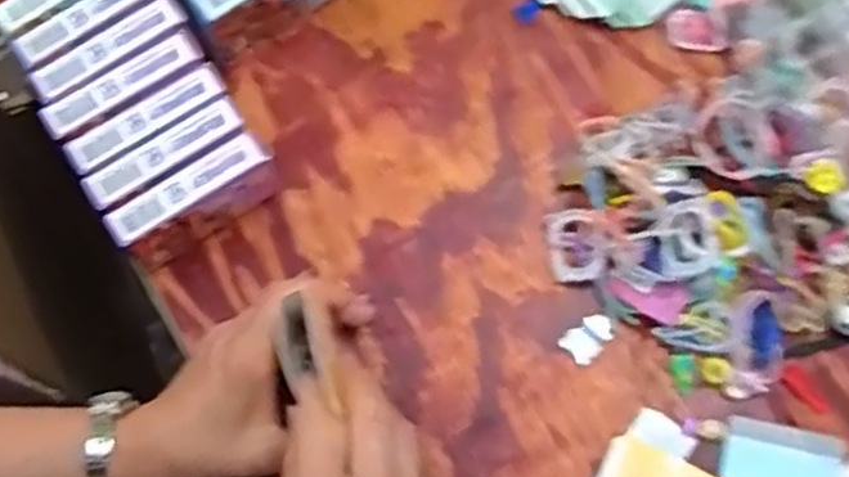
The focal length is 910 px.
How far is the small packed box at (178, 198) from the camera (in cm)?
52.5
